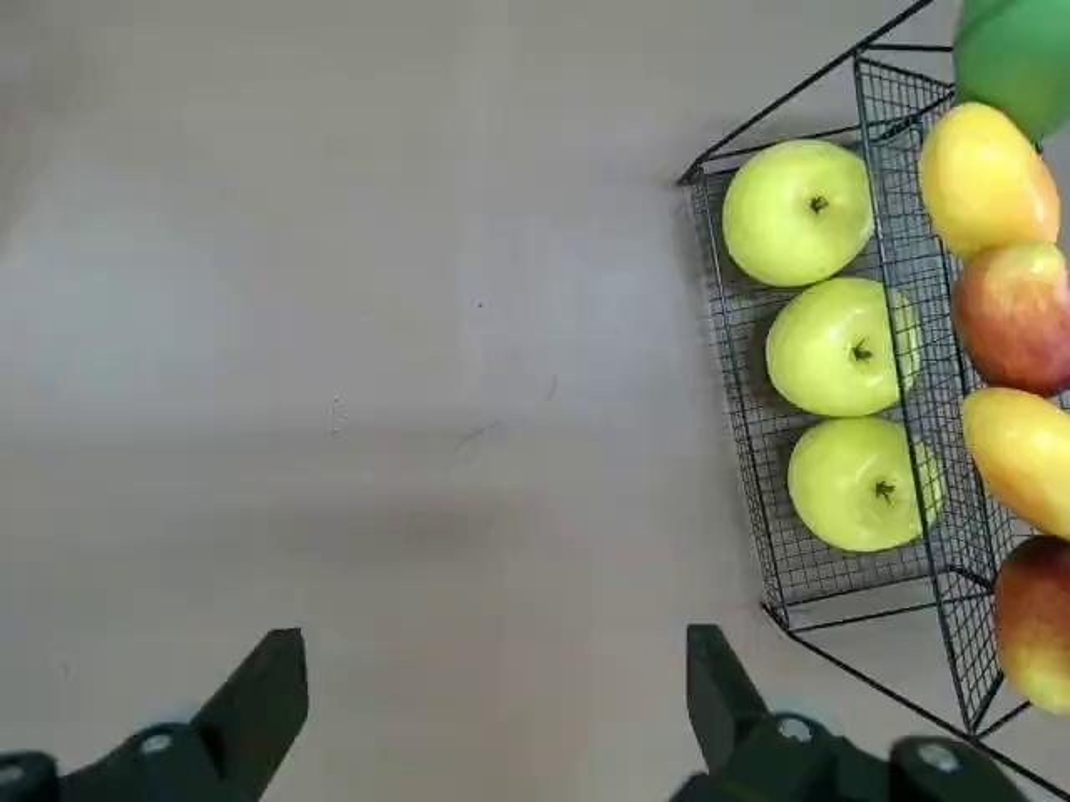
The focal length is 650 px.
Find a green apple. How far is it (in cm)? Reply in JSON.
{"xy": [796, 216], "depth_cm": 46.6}
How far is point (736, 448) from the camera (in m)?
0.579
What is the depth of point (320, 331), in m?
0.575
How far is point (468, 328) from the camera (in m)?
0.574
